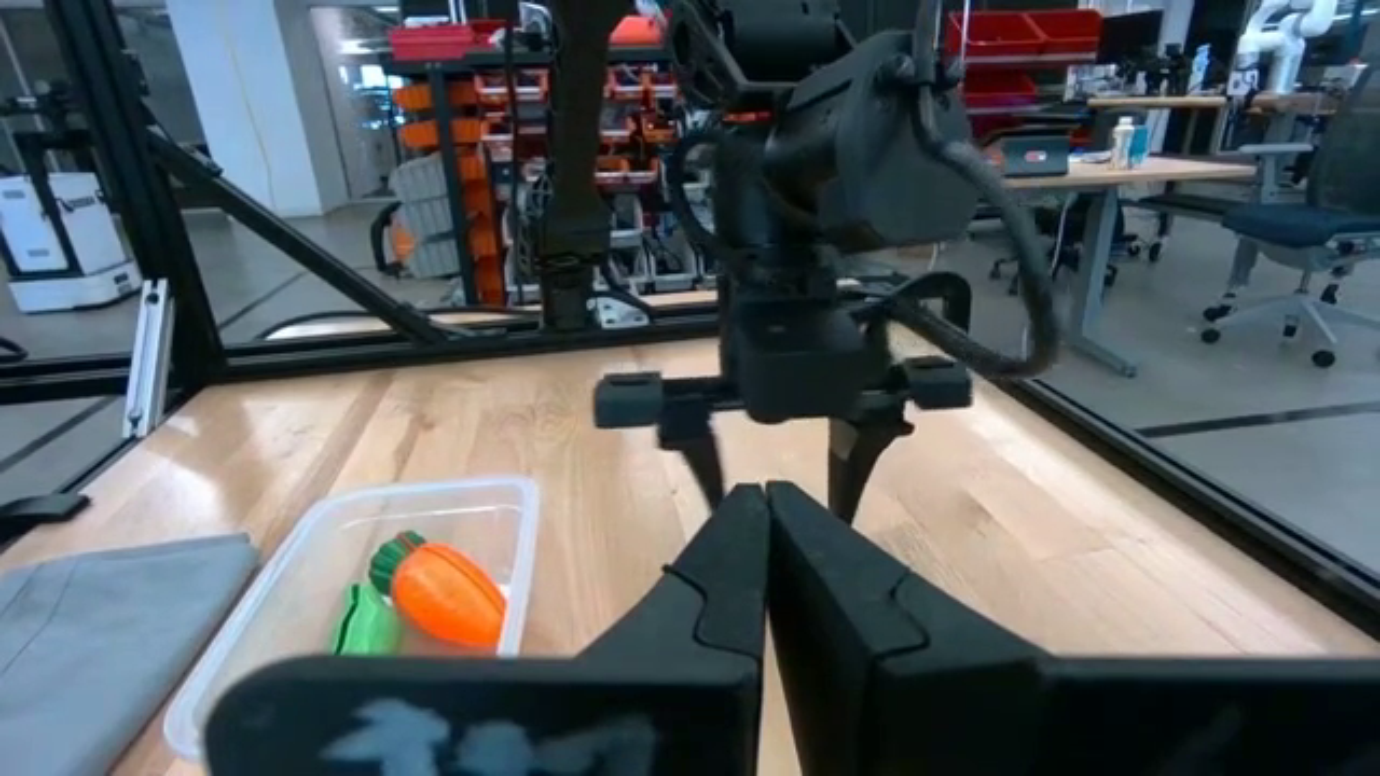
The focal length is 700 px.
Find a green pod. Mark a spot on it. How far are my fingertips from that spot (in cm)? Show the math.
Where the fingertips would meet: at (763, 511), depth ≈ 10.9 cm
Green pod: at (371, 626), depth ≈ 32.0 cm
Forward = object depth − fingertip depth = 32.0 − 10.9 = 21.1 cm
Right of the fingertips ≈ -16.1 cm
Down from the fingertips ≈ 9.0 cm
Straight-line distance = √(forward² + right² + down²) = √(21.1² + (-16.1)² + 9.0²) = 28.0 cm
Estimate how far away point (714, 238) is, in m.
0.34
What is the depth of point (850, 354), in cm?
28.3
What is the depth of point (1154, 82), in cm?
370.5
